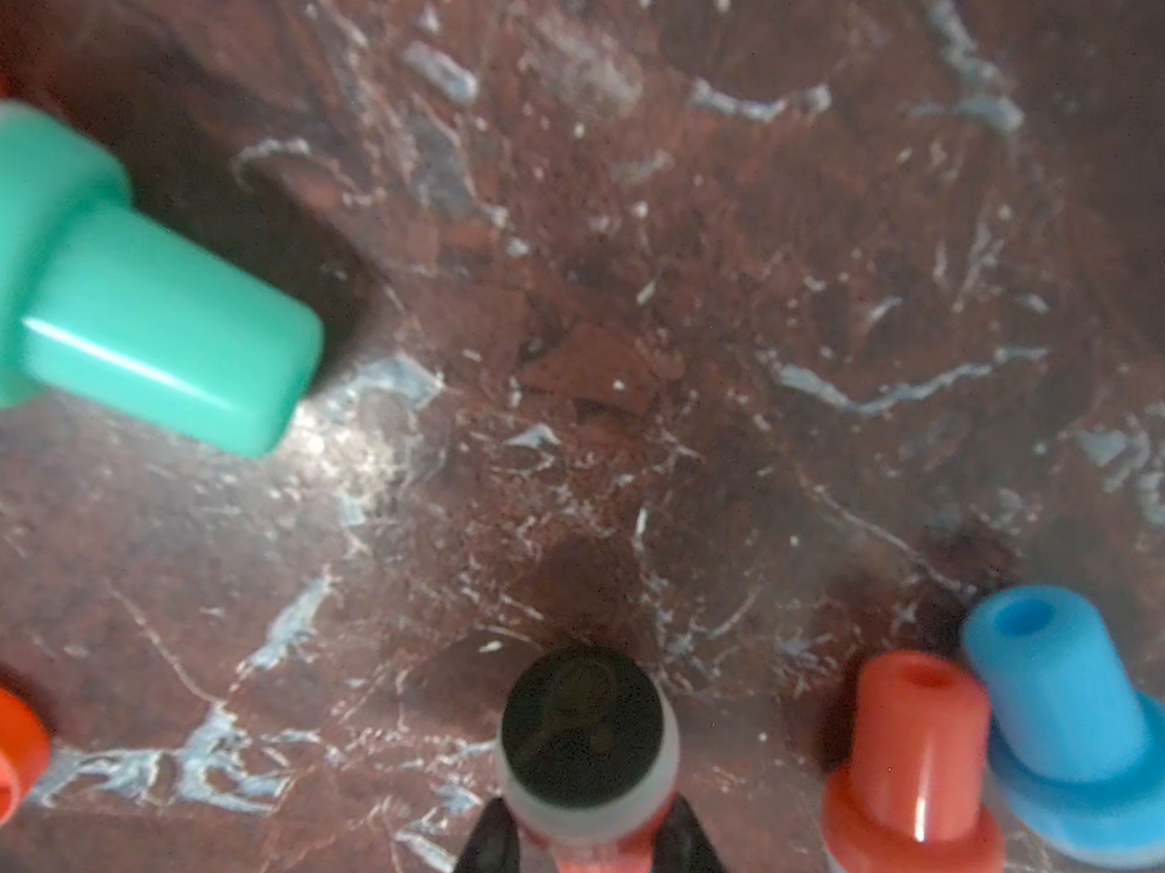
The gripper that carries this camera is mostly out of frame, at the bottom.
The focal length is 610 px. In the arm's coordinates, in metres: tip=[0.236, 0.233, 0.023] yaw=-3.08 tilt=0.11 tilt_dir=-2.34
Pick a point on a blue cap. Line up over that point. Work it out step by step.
Blue cap: pixel (1095, 762)
Going straight down, the gripper lands at: (588, 827)
Error right in the picture ≈ 0.073 m
Error up in the picture ≈ 0.016 m
Picture right, in the arm's axes = (cos(yaw), sin(yaw)) = (cos(-3.08), sin(-3.08)) = (-0.998, -0.062)
Picture up, in the arm's axes = (-sin(yaw), cos(yaw)) = (0.062, -0.998)
Move = error right × picture right + error up × picture up = 0.073 × (-0.998, -0.062) + 0.016 × (0.062, -0.998) = (-0.072, -0.020) m
Goal = tip + move = (0.236, 0.233) + (-0.072, -0.020) = (0.164, 0.213) m
Distance to move = √((-0.072)² + (-0.020)²) = 0.075 m
Already lined up (within 0.02 m)? 0.075 ≥ 0.02, so no
